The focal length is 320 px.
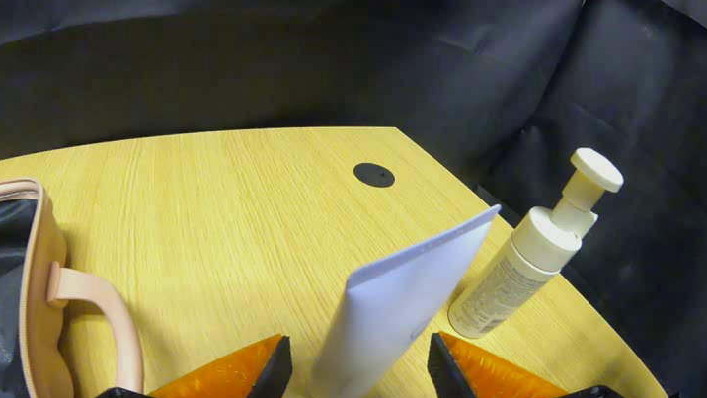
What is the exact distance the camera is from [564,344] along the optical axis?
8.93 inches

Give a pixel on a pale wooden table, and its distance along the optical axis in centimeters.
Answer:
(230, 196), 28.7 centimeters

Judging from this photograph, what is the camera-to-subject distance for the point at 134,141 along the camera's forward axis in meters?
0.305

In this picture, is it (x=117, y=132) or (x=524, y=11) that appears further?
(x=524, y=11)

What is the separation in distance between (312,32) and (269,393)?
1.223 ft

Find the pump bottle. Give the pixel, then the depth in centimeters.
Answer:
[536,250], 15.7 centimeters

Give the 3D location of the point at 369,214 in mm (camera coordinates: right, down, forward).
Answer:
(17, 18, 318)

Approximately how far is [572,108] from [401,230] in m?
0.525

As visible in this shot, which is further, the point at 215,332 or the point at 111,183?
the point at 111,183

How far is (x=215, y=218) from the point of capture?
0.851ft

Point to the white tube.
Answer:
(393, 309)

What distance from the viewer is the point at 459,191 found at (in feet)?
1.336

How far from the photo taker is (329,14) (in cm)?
30.3

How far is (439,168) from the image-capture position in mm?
447

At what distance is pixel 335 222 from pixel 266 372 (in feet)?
0.663

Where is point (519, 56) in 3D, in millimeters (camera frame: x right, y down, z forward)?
(316, -316, 485)

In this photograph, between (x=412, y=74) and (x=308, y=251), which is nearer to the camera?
(x=308, y=251)

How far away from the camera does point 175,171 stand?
293 millimetres

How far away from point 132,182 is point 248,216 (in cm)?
13.7

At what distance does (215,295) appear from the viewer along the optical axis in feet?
0.663

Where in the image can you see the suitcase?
(28, 284)
